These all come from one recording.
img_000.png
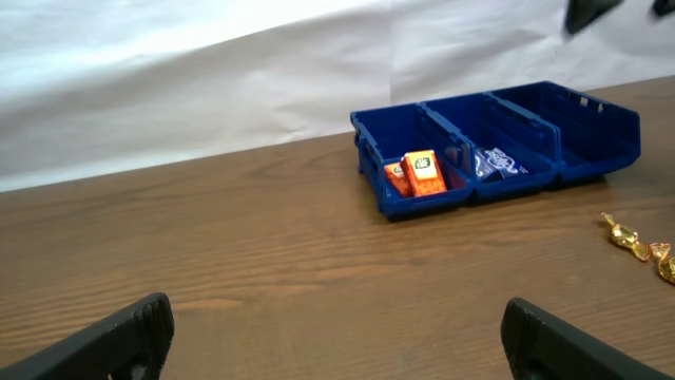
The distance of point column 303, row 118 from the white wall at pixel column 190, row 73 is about 19.4 cm.
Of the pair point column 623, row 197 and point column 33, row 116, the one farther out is point column 33, row 116.
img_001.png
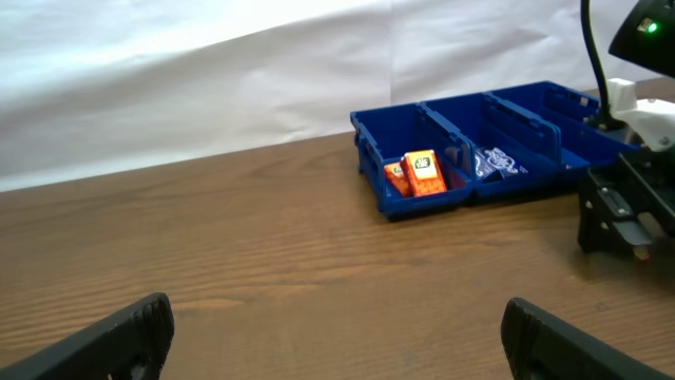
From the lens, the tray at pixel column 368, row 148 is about 40.3 cm away.
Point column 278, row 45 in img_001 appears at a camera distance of 53.4 cm.
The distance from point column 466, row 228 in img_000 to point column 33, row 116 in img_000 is 65.7 cm.
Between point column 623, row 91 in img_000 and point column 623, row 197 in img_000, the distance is 40.4 cm.
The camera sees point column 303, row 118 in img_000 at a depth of 60.3 cm.
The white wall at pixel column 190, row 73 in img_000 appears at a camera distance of 53.5 cm.
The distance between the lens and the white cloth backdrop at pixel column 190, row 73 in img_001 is 53.5 cm.
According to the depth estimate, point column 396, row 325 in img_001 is 27.9 cm from the camera.
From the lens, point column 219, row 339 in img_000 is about 28.7 cm away.
